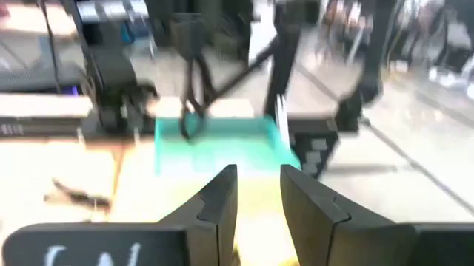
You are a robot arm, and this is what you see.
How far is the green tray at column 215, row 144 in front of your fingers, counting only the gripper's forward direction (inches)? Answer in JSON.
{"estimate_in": 16.4}

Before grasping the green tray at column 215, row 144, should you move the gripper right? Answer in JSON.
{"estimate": false}

